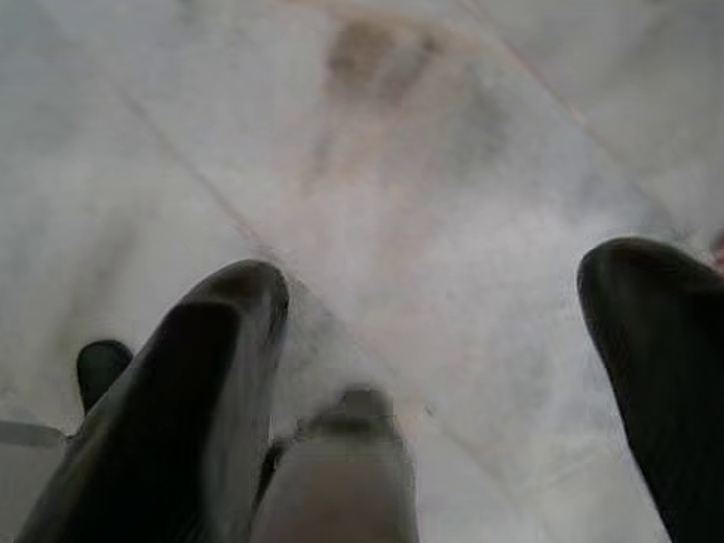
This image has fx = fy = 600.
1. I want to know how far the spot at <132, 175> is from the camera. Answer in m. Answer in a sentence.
From the viewpoint of this photo, the spot at <132, 175> is 0.626 m away.
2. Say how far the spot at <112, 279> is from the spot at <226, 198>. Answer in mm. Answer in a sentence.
The real-world distance between the spot at <112, 279> and the spot at <226, 198> is approximately 150 mm.
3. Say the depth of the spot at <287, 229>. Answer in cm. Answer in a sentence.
The distance between the lens and the spot at <287, 229> is 62.5 cm.
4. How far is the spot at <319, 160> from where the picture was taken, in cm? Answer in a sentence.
The spot at <319, 160> has a depth from the camera of 62.3 cm.
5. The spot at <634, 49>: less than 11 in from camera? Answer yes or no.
No
